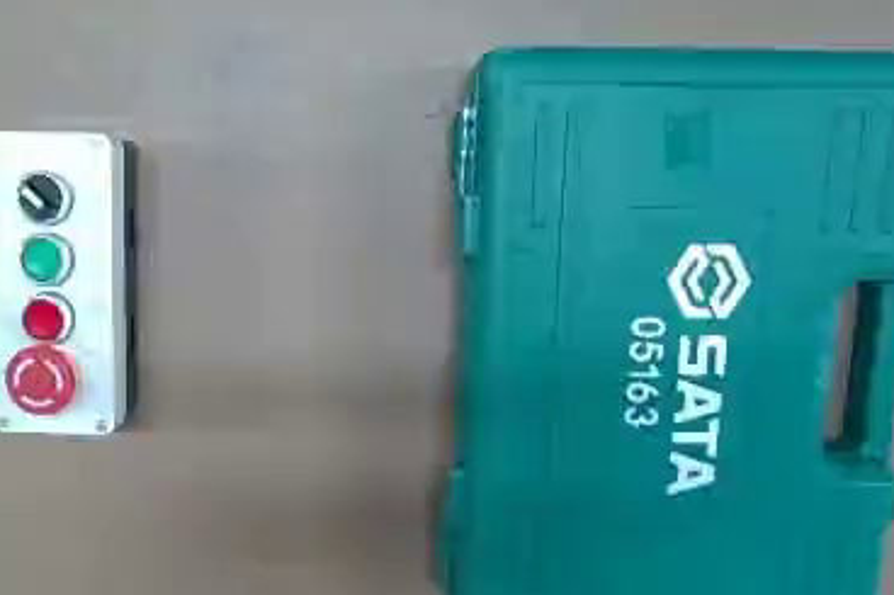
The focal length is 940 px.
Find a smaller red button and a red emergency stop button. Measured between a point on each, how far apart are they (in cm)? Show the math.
Smaller red button: pixel (47, 316), depth ≈ 52.0 cm
Red emergency stop button: pixel (42, 375), depth ≈ 51.7 cm
Offset in the image plane ≈ 3.2 cm
Depth offset = 52.0 - 51.7 = 0.3 cm
Straight-line distance = √(offset in the image plane² + depth offset²) = √(3.2² + 0.3²) = 3.2 cm
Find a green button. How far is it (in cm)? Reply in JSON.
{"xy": [47, 256], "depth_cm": 51.5}
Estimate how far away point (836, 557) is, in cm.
53.9
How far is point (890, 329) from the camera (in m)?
0.54
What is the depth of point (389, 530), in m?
0.62
